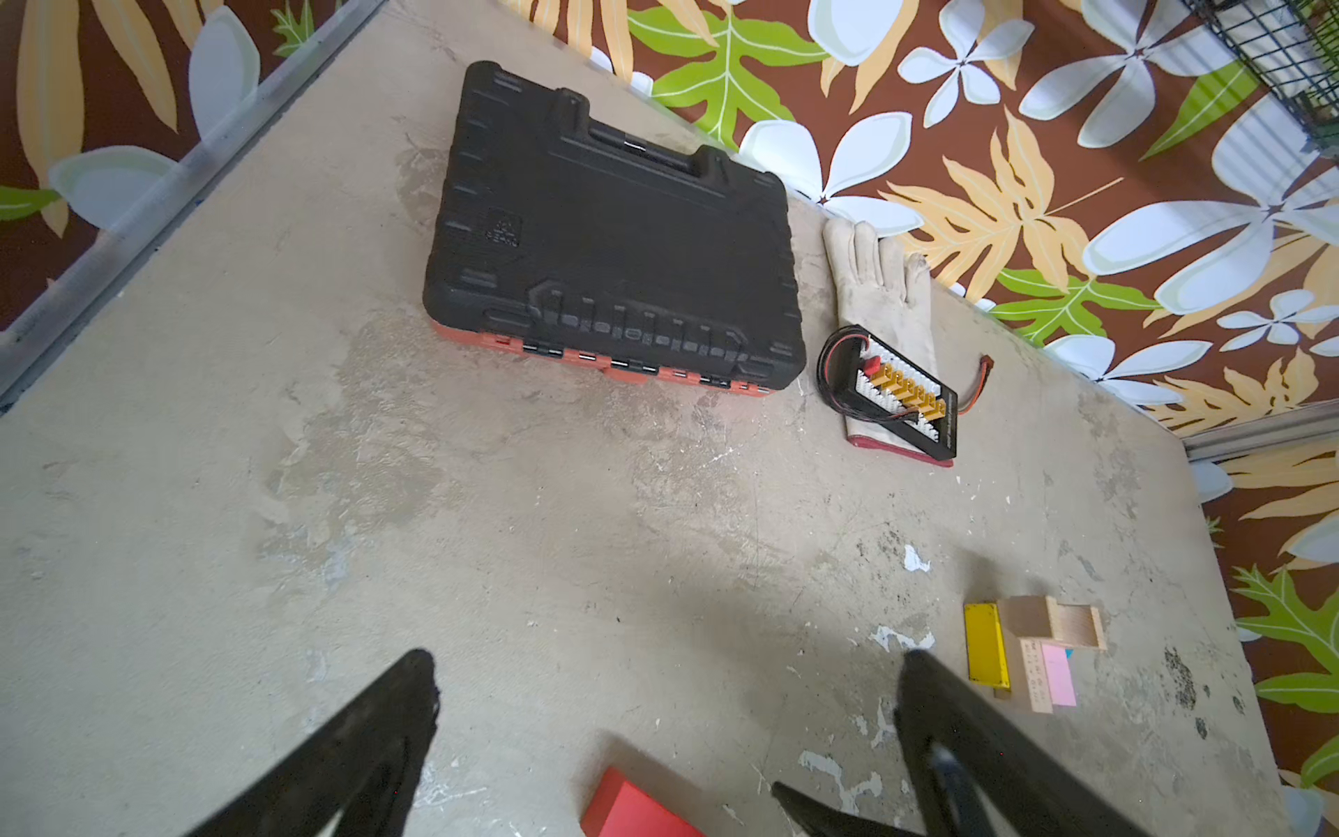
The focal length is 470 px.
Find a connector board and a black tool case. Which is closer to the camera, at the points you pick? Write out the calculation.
Connector board: at (901, 392), depth ≈ 42.3 cm
Black tool case: at (615, 238), depth ≈ 31.7 cm
Comparison: 31.7 < 42.3
Closer to the camera: black tool case
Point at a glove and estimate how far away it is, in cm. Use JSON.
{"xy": [880, 284], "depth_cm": 49.3}
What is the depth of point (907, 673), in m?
0.092
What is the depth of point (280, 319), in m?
0.274
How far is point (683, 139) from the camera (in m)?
0.494
